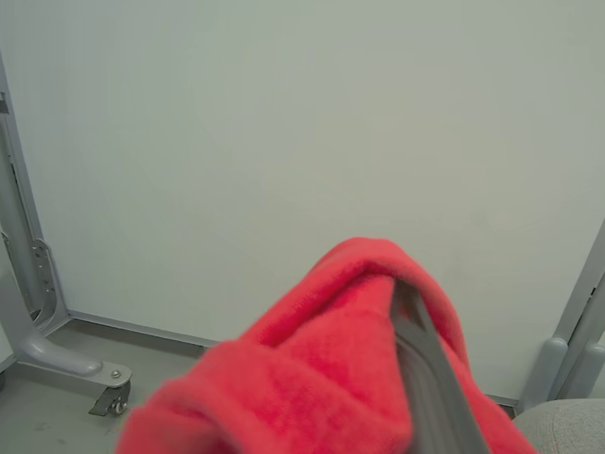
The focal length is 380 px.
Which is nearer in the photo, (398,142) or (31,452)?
(398,142)

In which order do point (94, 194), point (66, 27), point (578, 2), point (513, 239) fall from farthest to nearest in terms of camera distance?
point (94, 194), point (66, 27), point (513, 239), point (578, 2)

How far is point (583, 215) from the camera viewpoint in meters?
0.492

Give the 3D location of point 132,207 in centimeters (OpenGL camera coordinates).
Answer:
(-29.1, 3.3, -70.4)

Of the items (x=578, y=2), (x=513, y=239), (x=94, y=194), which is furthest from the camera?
(x=94, y=194)

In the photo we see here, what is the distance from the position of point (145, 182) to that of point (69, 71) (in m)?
0.195

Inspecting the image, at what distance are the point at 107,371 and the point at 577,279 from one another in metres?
0.815

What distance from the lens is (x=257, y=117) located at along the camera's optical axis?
57.8 centimetres

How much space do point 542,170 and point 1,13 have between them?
83.4cm

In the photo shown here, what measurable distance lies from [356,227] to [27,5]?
0.586 m

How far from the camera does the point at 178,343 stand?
0.880m

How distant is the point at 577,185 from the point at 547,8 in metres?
0.236

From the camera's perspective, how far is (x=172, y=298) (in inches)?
30.05

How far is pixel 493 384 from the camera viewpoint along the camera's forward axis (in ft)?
2.090

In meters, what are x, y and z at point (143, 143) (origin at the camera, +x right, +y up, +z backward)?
(-0.251, 0.134, -0.649)

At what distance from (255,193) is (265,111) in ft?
0.427

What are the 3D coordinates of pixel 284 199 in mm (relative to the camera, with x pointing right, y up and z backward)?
(-26, 44, -617)

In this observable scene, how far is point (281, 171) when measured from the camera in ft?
1.969

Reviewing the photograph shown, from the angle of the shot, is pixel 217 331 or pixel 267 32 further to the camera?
pixel 217 331

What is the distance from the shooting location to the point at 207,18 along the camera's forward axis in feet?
1.775

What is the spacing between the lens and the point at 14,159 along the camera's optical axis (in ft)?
2.346

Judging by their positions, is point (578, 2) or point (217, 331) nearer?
point (578, 2)

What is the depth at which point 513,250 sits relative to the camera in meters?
0.539
